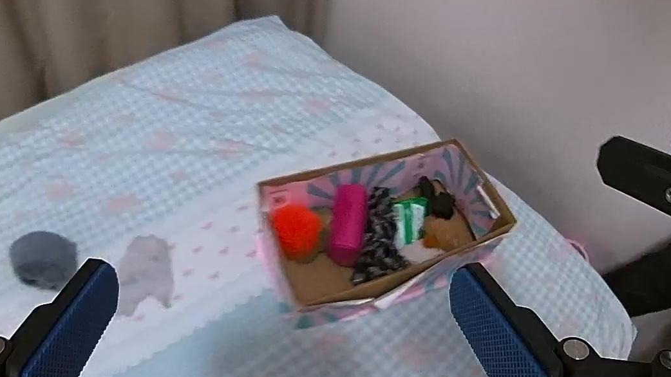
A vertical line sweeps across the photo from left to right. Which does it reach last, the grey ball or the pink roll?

The pink roll.

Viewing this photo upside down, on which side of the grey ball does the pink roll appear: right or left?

Left.

